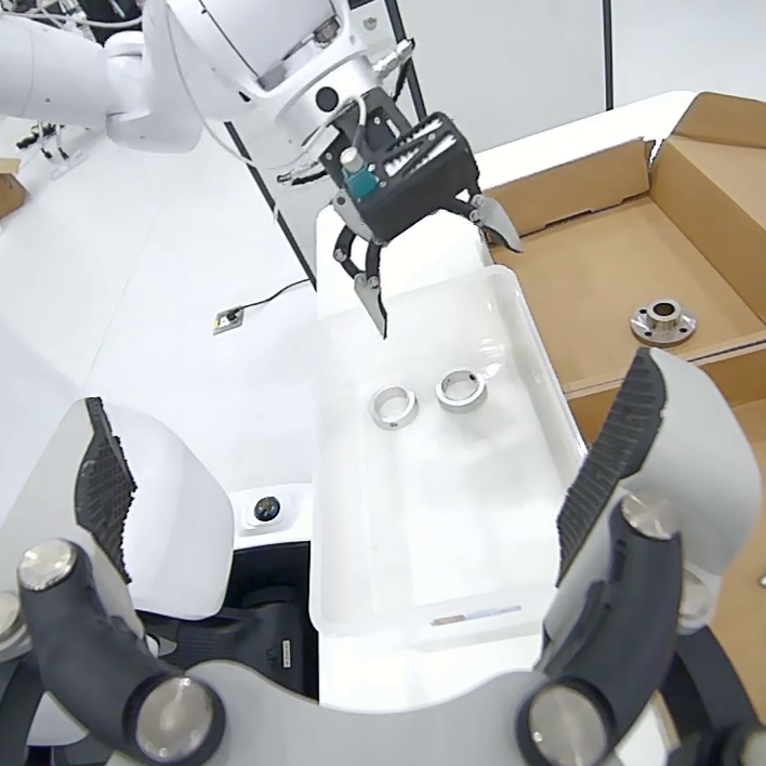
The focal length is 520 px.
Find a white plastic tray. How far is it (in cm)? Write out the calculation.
Position in the image: (434, 517)
Edge pixels: (443, 645), (453, 279)
Span in the image = √((453 - 443)² + (645 - 279)²) = 366 px
Real span ≈ 31.4 cm
Depth = focal length × real span / span in the image = 520 × 31.4 / 366 = 44.6 cm
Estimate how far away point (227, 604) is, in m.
0.525
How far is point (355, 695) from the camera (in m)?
0.374
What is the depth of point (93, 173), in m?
3.956
